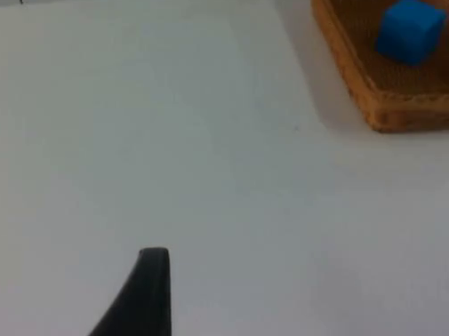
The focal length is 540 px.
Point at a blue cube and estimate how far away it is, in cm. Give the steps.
Pixel: (411, 30)
Edges: (399, 61), (420, 1)
Size in pixels = √((420 − 399)² + (61 − 1)²) = 64 px
Real size ≈ 6.9 cm
Distance = focal length × real size / size in pixels = 540 × 6.9 / 64 = 58.2 cm
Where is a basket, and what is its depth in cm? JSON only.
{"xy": [342, 43], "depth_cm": 57.6}
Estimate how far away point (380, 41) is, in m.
0.626
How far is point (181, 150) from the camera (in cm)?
55.6
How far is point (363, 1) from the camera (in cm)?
72.0
